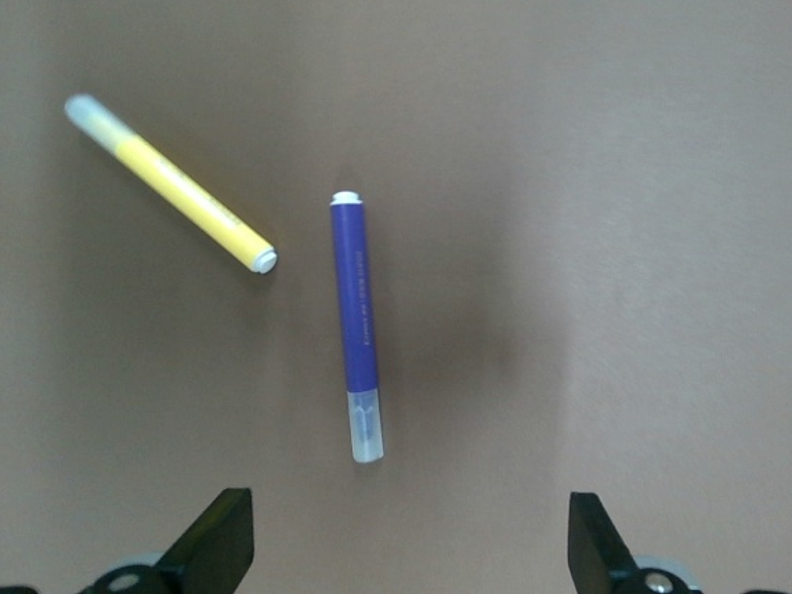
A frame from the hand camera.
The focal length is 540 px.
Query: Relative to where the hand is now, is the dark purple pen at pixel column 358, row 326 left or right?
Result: left
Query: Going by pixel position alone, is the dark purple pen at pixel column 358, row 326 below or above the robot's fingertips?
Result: above
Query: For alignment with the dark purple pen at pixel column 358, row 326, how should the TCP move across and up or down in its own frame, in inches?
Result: 1.3 left; 1.6 up
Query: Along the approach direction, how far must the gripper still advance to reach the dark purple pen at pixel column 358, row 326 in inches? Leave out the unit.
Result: 3.9
